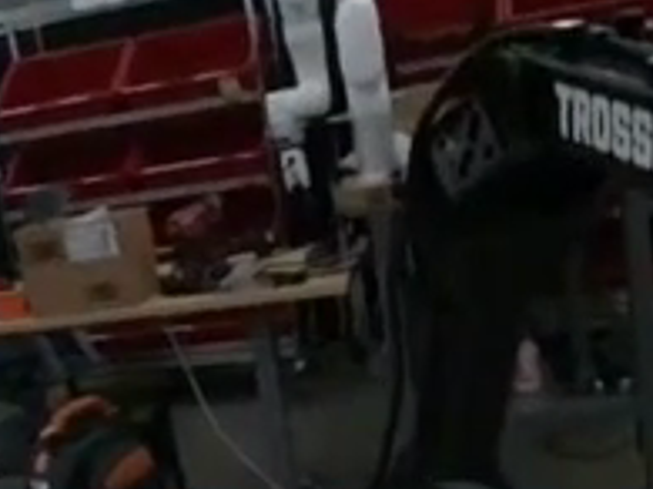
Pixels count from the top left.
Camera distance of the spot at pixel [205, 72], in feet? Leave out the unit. 15
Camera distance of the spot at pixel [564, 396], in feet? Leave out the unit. 12
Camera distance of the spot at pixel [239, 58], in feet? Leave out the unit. 15
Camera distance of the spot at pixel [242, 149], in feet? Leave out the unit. 15
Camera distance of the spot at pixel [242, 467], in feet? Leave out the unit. 11
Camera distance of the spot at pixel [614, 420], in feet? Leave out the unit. 12
